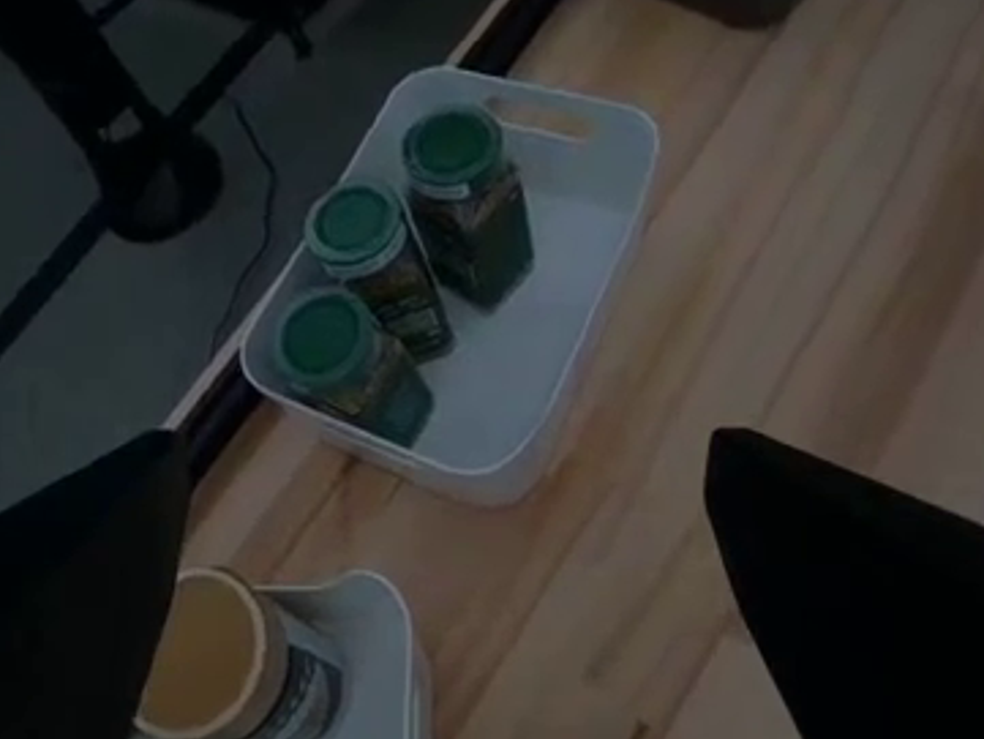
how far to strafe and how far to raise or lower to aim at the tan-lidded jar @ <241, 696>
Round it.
Move the gripper 2 in left and 6 in down.

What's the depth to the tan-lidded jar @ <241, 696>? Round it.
Depth: 12 in.

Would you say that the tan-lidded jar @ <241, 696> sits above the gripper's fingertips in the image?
No.

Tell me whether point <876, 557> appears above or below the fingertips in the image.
In the image, point <876, 557> is below the fingertips.

